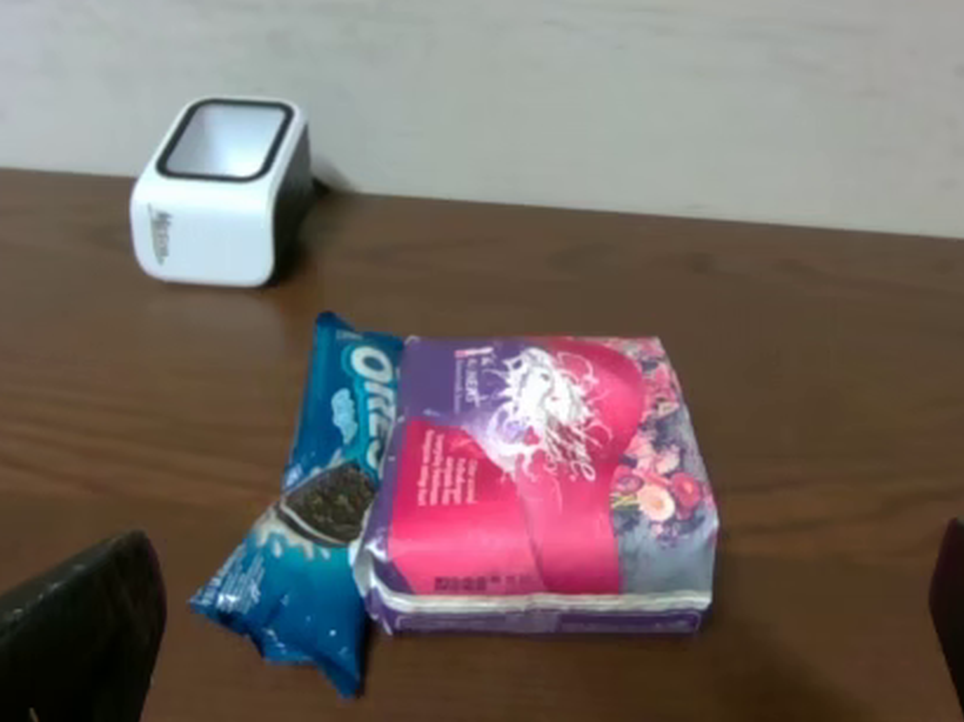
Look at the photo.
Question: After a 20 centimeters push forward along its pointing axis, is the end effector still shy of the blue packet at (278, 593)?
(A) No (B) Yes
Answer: (A)

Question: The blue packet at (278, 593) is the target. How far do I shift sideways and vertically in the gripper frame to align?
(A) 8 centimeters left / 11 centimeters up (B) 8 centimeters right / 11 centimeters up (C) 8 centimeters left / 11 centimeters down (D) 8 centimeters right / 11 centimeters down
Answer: (C)

